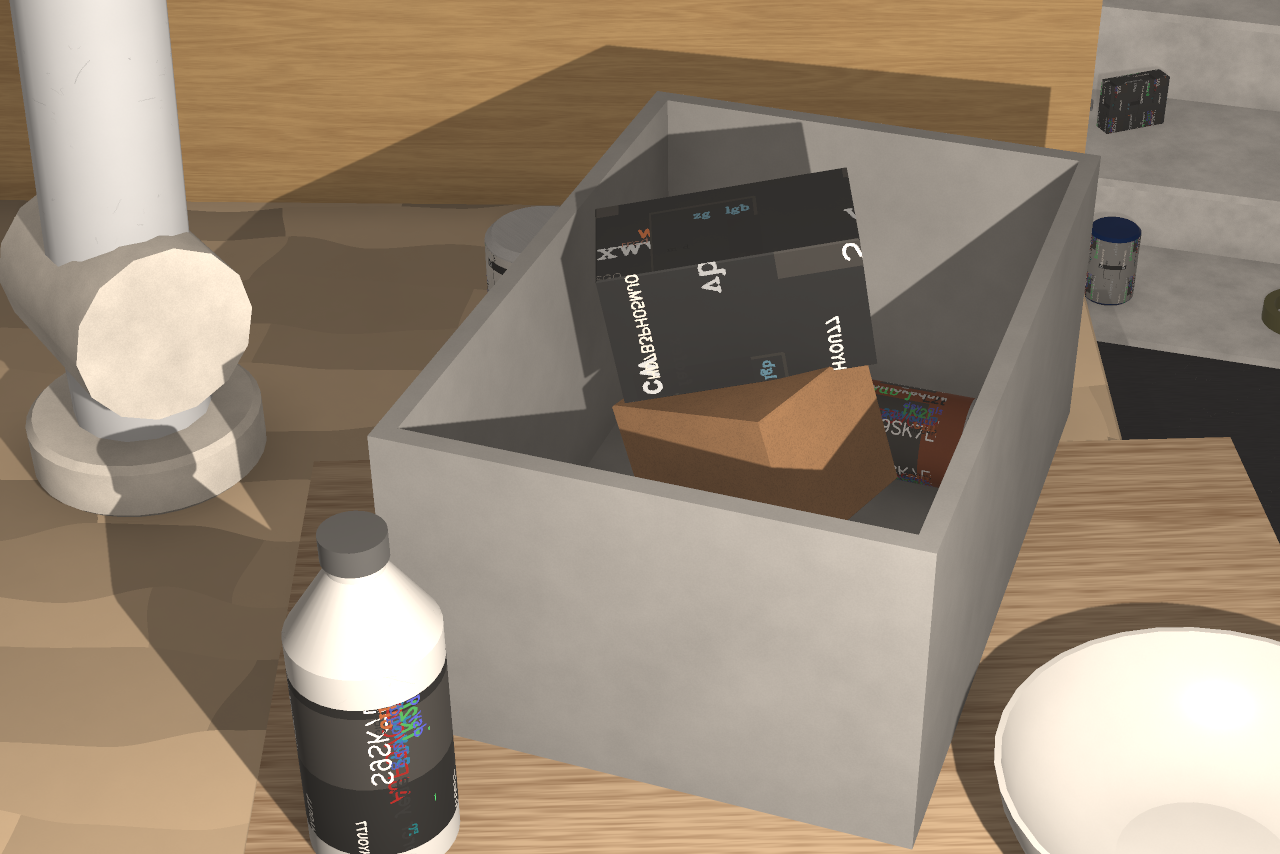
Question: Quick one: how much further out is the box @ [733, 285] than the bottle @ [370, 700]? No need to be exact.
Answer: About 6 inches.

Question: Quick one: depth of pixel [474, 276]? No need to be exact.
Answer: About 55 inches.

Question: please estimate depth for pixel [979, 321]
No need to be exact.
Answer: About 48 inches.

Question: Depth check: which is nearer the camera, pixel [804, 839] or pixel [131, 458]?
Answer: Pixel [804, 839].

